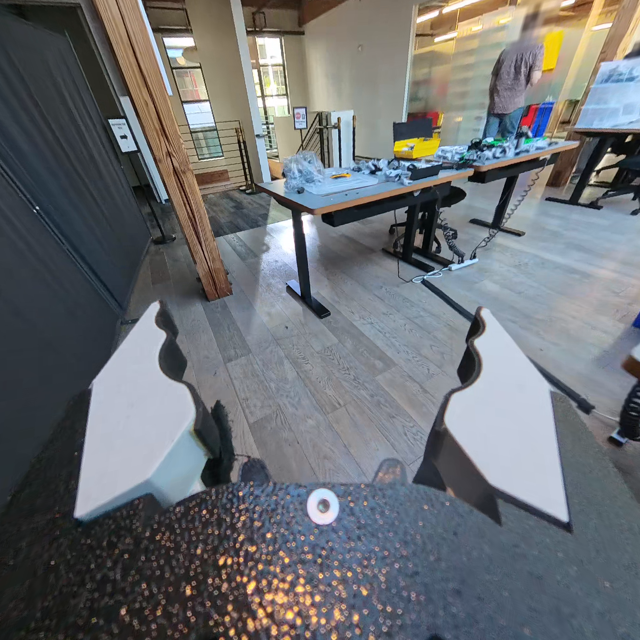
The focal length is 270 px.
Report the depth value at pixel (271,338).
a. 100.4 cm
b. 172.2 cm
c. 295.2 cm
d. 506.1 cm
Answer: b
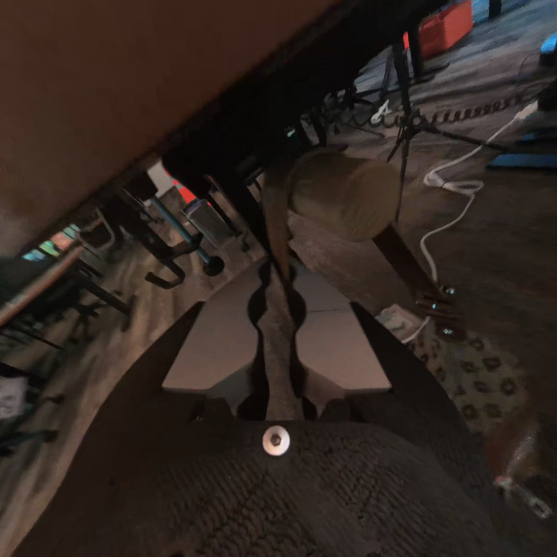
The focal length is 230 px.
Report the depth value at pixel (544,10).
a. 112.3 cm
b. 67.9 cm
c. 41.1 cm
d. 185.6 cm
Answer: d
